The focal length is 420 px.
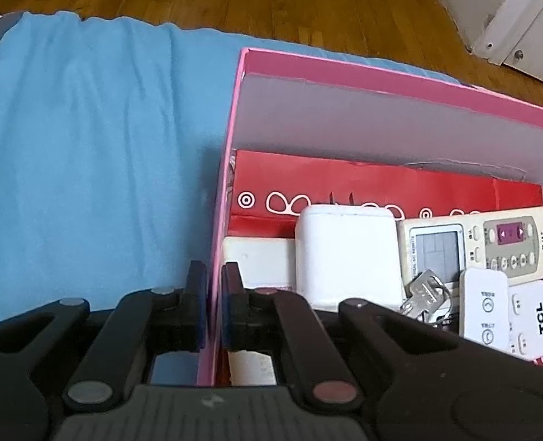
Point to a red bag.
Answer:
(361, 180)

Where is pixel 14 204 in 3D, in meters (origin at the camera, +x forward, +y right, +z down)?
(0.227, -0.160, -0.007)

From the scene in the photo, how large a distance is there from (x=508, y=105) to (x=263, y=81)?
0.146m

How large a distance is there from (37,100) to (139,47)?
96 millimetres

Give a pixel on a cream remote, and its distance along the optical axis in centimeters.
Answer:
(478,246), 25.2 centimeters

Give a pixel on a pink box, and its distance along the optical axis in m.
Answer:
[416, 83], 0.200 m

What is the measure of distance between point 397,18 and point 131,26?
1.120 metres

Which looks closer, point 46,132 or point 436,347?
point 436,347

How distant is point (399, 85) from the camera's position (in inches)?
7.91

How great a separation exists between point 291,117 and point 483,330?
0.175m

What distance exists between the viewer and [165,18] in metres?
0.926

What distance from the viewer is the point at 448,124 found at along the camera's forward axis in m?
0.225

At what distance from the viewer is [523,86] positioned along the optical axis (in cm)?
123.1

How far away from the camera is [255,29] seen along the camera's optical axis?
38.76 inches

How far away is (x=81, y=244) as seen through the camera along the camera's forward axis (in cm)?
22.9

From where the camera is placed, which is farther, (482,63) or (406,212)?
(482,63)

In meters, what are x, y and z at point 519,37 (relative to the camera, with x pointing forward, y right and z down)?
(1.104, 0.850, -0.561)

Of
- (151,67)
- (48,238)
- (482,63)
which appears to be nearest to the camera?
(48,238)

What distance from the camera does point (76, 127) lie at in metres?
0.259

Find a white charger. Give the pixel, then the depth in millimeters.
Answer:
(346, 253), 209 millimeters

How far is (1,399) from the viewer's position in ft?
0.169
